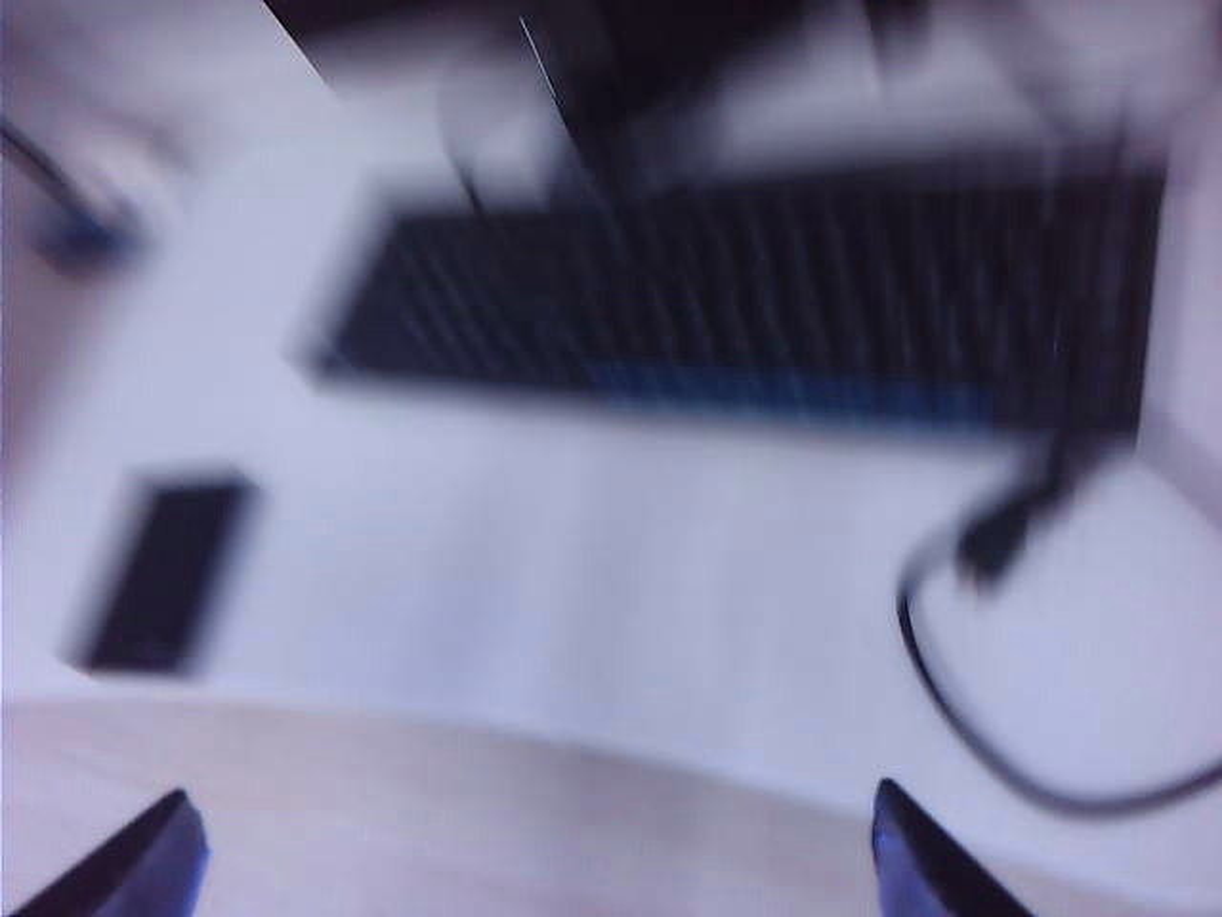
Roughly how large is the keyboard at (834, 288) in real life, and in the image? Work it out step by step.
Actual size ≈ 43.0 cm
Endpoints: (367, 271), (1149, 300)
Size in the image = √((1149 - 367)² + (300 - 271)²) = 783 px
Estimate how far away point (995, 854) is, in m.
0.30
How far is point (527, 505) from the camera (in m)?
0.45
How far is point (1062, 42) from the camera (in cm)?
45.3
